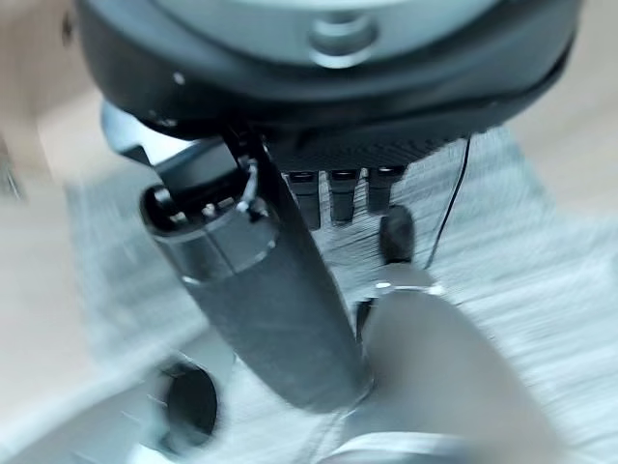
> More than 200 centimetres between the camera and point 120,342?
no
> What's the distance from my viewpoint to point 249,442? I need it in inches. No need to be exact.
25 inches
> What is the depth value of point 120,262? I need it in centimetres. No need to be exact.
67 centimetres
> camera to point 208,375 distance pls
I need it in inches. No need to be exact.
14 inches
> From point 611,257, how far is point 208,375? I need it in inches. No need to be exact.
27 inches
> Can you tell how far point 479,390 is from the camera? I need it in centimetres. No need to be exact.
17 centimetres
